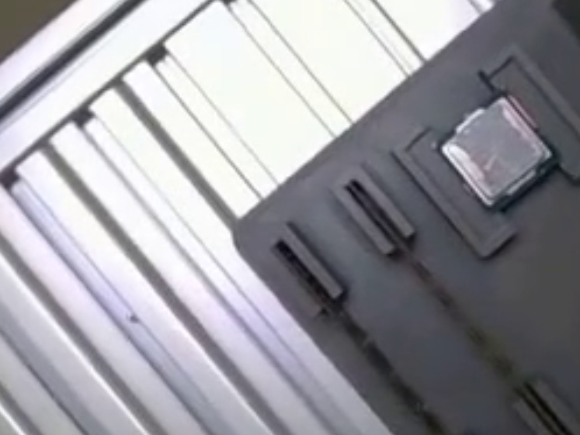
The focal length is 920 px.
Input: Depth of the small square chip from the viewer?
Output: 14.0 inches.
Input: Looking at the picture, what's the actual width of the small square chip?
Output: 1.4 inches.
